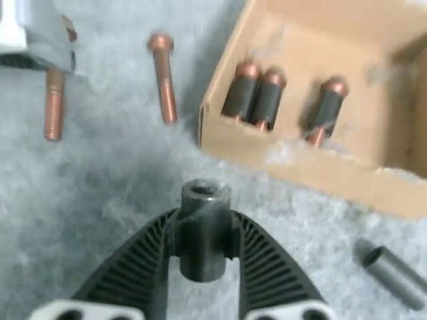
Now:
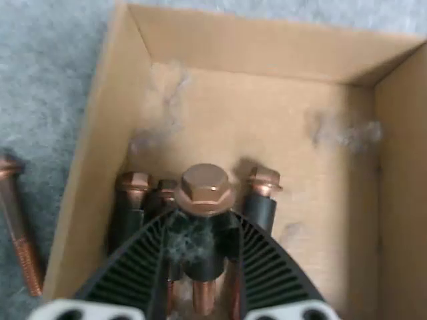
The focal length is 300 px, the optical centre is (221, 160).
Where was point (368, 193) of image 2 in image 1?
[404, 119]
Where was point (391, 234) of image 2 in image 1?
[420, 141]
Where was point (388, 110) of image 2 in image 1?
[421, 73]
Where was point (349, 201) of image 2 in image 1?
[390, 120]
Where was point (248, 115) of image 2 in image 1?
[324, 57]
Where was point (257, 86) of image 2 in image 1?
[332, 44]
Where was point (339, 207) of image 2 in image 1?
[384, 122]
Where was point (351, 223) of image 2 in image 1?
[392, 132]
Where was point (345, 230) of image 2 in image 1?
[387, 135]
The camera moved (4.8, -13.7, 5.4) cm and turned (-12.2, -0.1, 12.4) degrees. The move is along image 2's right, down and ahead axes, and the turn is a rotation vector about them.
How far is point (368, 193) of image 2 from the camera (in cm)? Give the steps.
Match in image 1: (404, 119)
Lens distortion: small
Without the rotation = (404, 119) rotated by (12.2, 0.1, -12.4) degrees = (396, 9)
Parallax in y = 9 − 193 = -184 px
Pixels from centre = 9 − 160 = -151 px
Depth = (focal length × move down − pixels from centre × move ahead) / parallax = (300 × (-13.7) − (-151) × 5.4) / (-184) = (-4110 − (-815.4)) / (-184) = -3294.6 / (-184) = 17.9 cm
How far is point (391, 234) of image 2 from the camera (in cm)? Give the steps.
Match in image 1: (420, 141)
Lens distortion: small
Without the rotation = (420, 141) rotated by (12.2, 0.1, -12.4) degrees = (415, 30)
Parallax in y = 30 − 234 = -204 px
Pixels from centre = 30 − 160 = -130 px
Depth = (focal length × move down − pixels from centre × move ahead) / parallax = (300 × (-13.7) − (-130) × 5.4) / (-204) = (-4110 − (-702)) / (-204) = -3408 / (-204) = 16.7 cm
